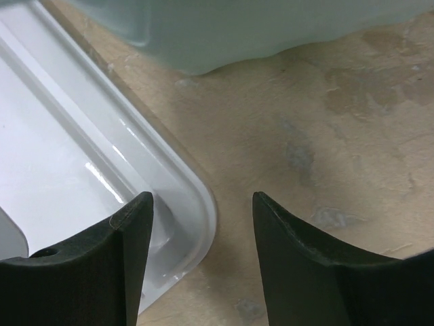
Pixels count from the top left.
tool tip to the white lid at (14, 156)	0.107 meters
